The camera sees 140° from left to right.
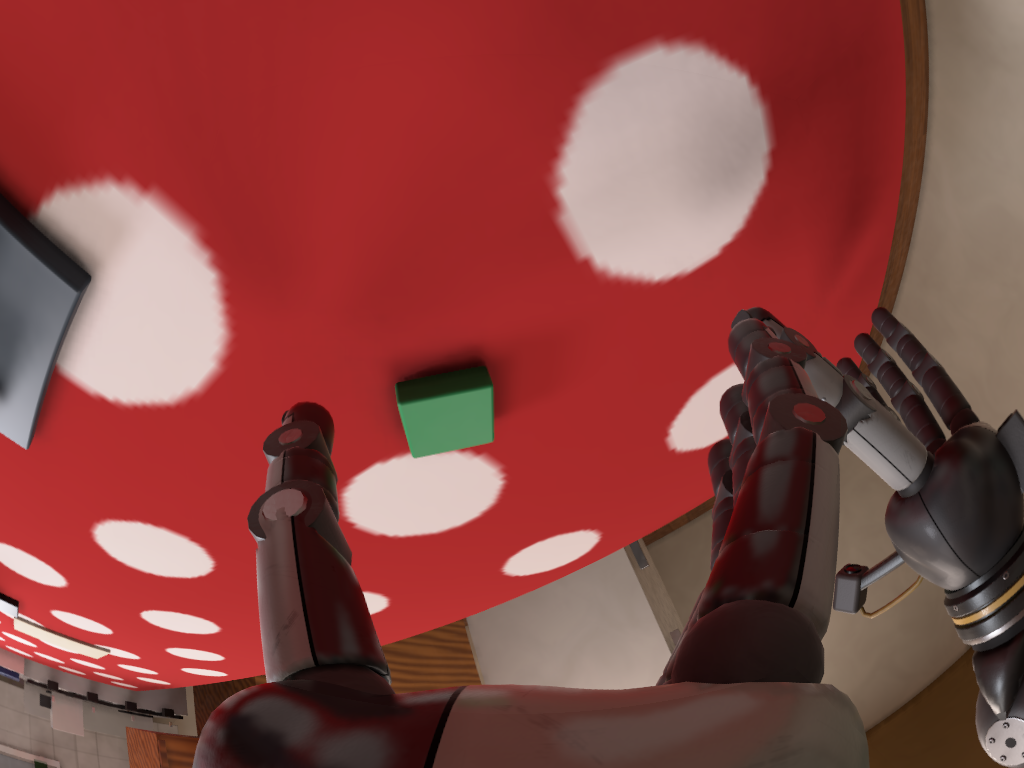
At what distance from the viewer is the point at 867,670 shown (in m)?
1.89

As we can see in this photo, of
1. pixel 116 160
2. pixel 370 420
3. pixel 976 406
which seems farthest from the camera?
pixel 976 406

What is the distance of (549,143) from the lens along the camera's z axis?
133 millimetres

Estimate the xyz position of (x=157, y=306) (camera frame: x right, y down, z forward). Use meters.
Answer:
(-0.141, -0.031, 0.124)

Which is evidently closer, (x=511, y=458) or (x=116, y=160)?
(x=116, y=160)

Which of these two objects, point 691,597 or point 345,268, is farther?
point 691,597

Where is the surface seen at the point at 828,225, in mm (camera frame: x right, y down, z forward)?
(199, -99, 198)

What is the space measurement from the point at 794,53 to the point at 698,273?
0.13m

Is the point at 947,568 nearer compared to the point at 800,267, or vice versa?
the point at 947,568

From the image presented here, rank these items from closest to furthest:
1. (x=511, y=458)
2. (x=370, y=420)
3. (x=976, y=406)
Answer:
1. (x=370, y=420)
2. (x=511, y=458)
3. (x=976, y=406)

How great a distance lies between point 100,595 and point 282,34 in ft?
1.85

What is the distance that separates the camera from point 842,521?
2640mm

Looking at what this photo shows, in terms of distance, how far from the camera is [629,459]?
1.052ft

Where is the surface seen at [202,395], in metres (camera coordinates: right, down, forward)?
(-0.145, 0.005, 0.160)

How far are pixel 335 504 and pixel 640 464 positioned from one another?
11.07 inches

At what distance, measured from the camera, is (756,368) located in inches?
3.64

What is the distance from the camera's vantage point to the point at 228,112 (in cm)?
9.0

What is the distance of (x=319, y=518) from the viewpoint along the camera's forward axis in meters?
0.09

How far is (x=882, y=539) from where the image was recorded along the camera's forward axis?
92.79 inches

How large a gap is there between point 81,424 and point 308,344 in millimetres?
153

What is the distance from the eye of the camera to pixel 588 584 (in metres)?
2.08

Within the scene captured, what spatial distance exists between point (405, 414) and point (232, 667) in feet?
2.79

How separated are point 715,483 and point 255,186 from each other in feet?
0.60
